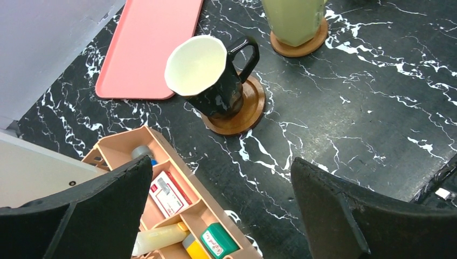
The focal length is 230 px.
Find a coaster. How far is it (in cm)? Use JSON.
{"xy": [230, 126], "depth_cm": 36.3}
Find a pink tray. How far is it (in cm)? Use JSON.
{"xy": [157, 22], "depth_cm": 51.2}
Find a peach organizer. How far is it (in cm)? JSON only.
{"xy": [108, 156], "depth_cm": 33.9}
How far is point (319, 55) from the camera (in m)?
0.354
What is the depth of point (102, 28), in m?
0.596
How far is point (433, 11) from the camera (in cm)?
31.4
